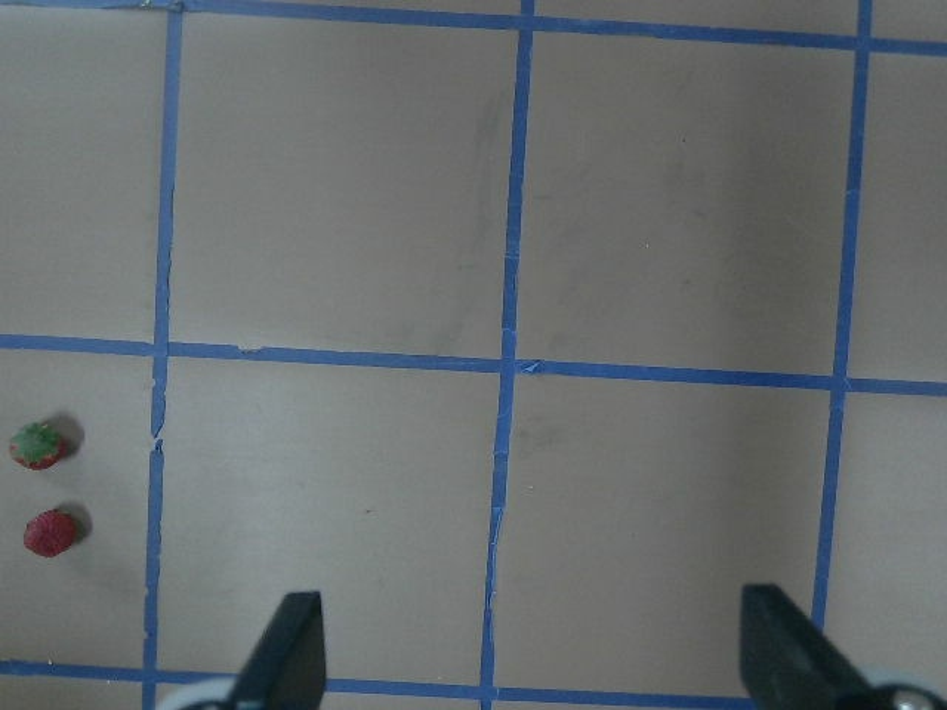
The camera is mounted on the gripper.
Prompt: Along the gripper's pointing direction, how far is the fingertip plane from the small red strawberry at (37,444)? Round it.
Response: approx. 29 cm

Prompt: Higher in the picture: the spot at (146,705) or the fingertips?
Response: the fingertips

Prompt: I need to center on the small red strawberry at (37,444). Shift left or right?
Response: left

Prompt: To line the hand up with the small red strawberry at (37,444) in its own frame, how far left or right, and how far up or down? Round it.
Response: left by 31 cm and down by 3 cm

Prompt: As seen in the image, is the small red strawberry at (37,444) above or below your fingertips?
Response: above

